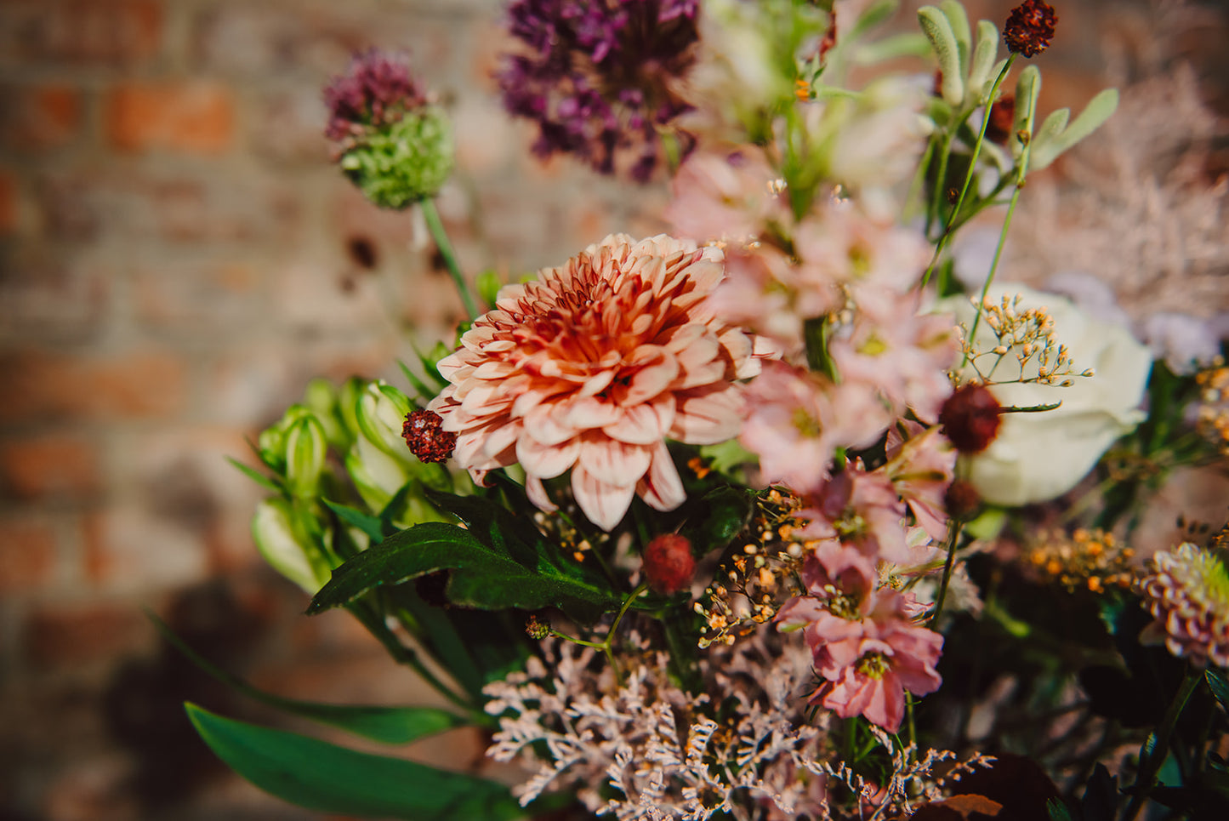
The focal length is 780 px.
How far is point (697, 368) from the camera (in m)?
0.199
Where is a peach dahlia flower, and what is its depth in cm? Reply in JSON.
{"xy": [599, 373], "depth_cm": 20.9}
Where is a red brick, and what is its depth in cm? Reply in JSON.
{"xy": [85, 635], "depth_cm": 49.9}
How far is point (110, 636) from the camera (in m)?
0.504
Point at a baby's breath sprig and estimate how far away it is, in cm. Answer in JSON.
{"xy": [1019, 345], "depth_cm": 24.5}
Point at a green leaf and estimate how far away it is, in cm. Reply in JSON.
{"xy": [467, 574], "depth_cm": 19.9}
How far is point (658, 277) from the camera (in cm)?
21.5
